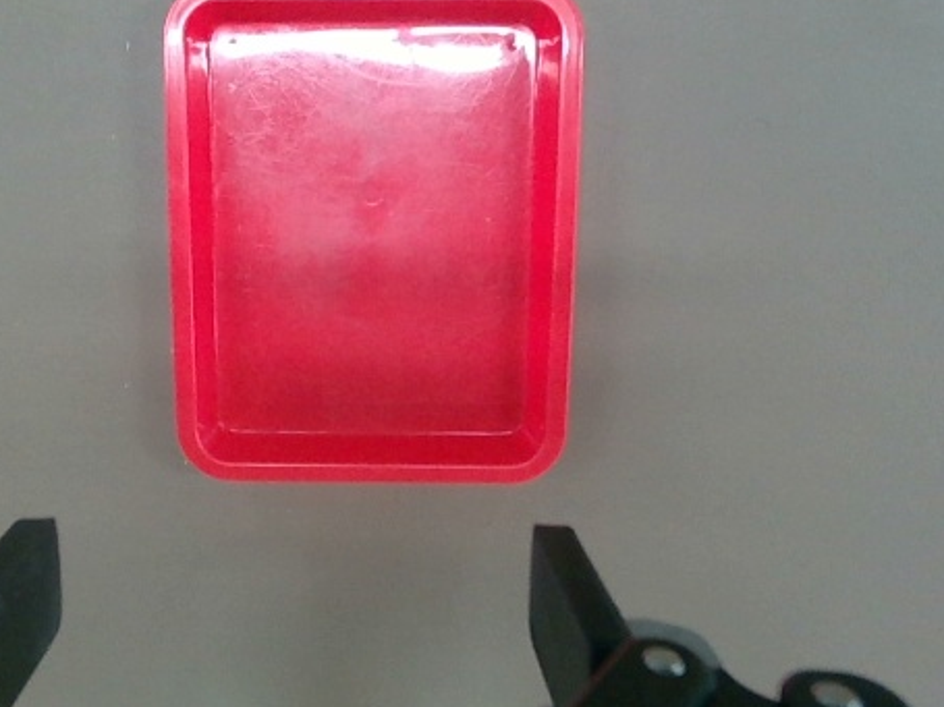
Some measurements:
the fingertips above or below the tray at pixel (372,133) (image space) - Below.
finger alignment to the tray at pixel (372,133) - Right by 26 mm and up by 93 mm.
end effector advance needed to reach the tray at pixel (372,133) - 390 mm.
